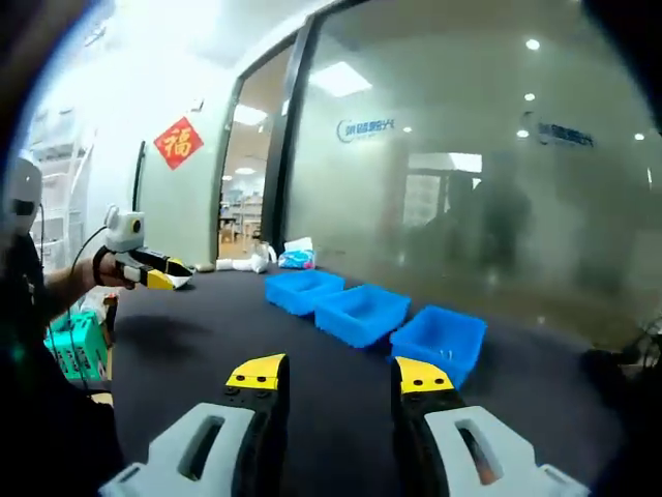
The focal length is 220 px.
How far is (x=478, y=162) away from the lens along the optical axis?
0.459 meters

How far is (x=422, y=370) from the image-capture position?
8.4 centimetres

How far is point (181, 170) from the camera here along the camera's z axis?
4.191 feet

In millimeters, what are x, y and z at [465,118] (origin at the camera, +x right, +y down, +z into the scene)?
(353, -385, 455)

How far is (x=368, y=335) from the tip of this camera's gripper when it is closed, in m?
0.212

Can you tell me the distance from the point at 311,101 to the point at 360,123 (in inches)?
13.56

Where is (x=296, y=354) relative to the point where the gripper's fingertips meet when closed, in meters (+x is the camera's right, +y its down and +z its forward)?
(-0.076, 0.091, 0.164)

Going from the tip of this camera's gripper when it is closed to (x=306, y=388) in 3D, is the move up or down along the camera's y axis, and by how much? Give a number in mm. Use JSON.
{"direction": "down", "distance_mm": 104}

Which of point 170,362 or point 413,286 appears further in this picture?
point 413,286

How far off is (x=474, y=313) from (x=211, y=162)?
1920 mm

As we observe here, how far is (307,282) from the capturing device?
0.569 metres

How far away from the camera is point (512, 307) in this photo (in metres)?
0.425

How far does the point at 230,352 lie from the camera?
26.4 centimetres

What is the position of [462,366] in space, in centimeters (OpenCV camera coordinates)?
(14.5, 13.2, 20.6)

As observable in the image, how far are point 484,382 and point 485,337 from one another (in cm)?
16.6

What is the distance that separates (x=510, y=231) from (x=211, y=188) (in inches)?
74.21

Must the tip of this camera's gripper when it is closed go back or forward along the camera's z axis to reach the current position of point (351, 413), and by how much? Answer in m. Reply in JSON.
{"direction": "forward", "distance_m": 0.060}

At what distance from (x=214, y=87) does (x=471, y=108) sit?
6.401 feet

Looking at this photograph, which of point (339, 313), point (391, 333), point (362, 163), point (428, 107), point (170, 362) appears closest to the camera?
point (170, 362)

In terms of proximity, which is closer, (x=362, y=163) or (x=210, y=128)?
(x=362, y=163)

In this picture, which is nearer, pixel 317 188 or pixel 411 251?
pixel 411 251

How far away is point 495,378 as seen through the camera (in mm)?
225

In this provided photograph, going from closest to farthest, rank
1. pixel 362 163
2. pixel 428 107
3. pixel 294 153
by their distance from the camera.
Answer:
pixel 428 107 < pixel 362 163 < pixel 294 153

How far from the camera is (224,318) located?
0.360 metres

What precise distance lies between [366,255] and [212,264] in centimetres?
51.7

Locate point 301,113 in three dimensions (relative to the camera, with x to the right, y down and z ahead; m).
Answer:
(-0.187, -0.669, 0.868)

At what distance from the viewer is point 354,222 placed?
0.730 metres
